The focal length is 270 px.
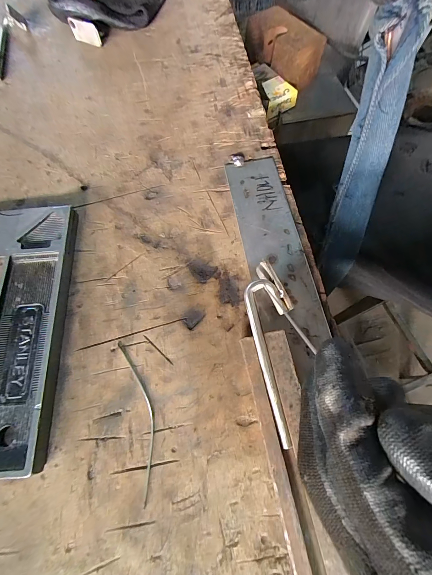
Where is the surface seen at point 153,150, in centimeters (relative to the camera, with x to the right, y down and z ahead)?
(-5.8, -12.8, 25.5)

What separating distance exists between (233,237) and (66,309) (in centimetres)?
13.7

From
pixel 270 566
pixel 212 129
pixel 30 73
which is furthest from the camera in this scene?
pixel 30 73

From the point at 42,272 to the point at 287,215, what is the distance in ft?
0.642

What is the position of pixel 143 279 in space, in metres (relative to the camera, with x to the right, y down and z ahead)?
(-0.055, -0.006, 0.209)

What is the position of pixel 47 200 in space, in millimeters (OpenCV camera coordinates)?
(-146, -75, 236)

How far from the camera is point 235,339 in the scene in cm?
19.1

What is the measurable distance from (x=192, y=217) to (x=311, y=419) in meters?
0.170

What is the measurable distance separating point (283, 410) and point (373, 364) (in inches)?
36.18

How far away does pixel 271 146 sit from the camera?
10.04 inches

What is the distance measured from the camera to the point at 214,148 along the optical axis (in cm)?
25.4

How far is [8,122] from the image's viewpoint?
272 millimetres

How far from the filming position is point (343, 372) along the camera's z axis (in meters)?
0.105

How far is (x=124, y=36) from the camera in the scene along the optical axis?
31.2cm

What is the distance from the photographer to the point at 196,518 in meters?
0.155

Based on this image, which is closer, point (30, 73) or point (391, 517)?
point (391, 517)

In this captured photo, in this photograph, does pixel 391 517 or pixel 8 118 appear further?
pixel 8 118

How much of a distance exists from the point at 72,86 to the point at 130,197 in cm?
16.4

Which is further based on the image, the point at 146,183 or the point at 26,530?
the point at 146,183

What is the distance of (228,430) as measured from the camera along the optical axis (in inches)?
6.71

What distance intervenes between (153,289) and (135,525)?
14.3cm

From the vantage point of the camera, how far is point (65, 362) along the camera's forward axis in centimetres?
18.8

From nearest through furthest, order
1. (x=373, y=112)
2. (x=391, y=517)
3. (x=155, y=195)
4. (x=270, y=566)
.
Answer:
1. (x=391, y=517)
2. (x=270, y=566)
3. (x=373, y=112)
4. (x=155, y=195)
